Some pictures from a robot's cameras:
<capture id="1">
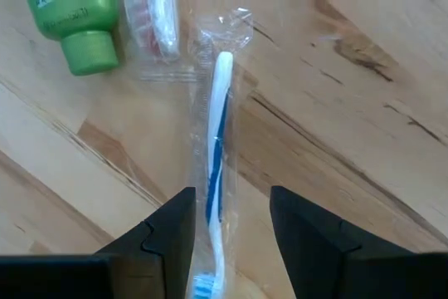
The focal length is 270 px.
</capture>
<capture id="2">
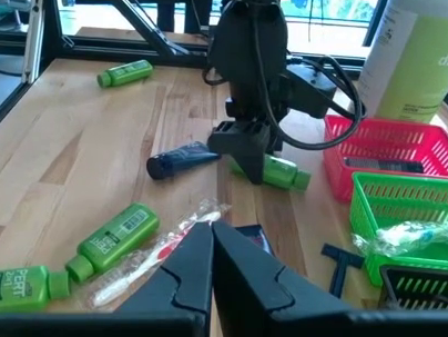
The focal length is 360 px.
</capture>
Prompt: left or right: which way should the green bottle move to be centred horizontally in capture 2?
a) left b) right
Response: b

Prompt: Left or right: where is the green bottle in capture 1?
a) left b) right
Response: a

